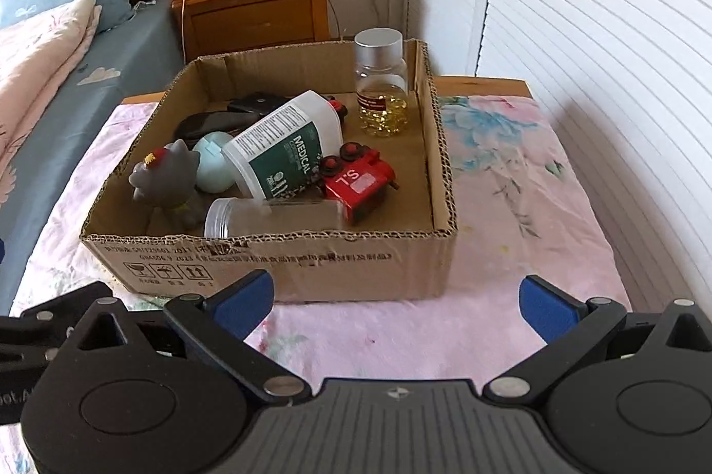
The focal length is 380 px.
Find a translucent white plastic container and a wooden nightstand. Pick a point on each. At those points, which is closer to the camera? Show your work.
Translucent white plastic container: pixel (275, 158), depth ≈ 25.6 cm
Wooden nightstand: pixel (261, 7), depth ≈ 101.1 cm
Comparison: 25.6 < 101.1
Closer: translucent white plastic container
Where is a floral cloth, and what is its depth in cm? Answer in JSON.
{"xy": [523, 209], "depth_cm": 31.7}
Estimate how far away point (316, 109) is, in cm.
27.2
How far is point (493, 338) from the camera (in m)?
0.241
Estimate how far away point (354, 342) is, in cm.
24.2
